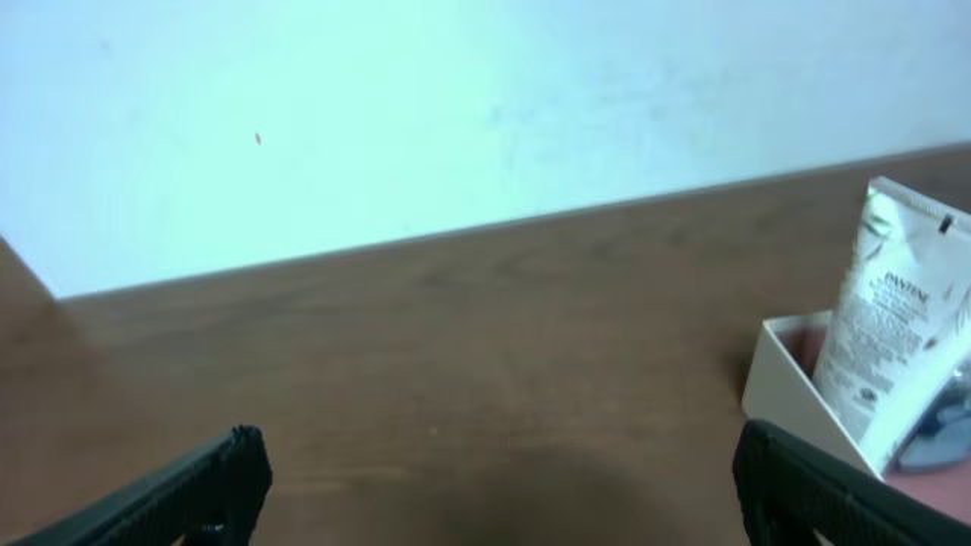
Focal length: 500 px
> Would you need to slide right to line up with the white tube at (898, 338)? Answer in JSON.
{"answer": true}
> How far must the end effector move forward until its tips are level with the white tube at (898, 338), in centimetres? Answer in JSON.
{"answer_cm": 12.7}
